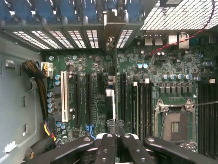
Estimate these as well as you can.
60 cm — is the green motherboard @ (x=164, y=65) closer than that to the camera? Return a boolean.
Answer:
true
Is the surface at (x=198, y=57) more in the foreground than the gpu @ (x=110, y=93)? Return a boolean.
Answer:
false
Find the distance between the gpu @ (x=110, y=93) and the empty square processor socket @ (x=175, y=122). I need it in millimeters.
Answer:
Roughly 154 mm.
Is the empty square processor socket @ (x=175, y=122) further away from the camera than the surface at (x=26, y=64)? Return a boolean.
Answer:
true
